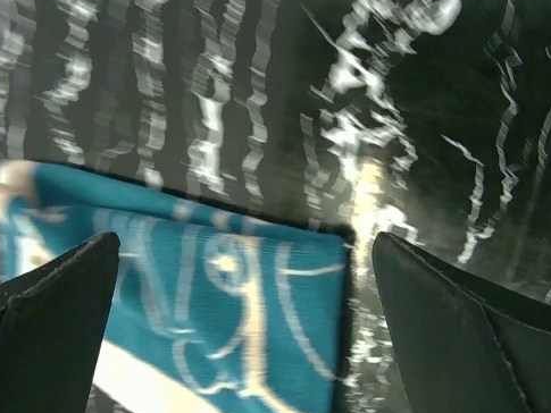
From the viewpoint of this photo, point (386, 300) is 141 millimetres away.
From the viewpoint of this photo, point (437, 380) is 104 millimetres away.
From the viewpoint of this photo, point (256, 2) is 267 millimetres away.
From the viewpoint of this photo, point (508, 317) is 82 millimetres away.
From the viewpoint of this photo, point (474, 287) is 99 millimetres away.
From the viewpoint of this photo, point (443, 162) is 229 millimetres away.
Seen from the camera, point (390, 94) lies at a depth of 236 millimetres.
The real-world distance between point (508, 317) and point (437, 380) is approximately 30 millimetres.
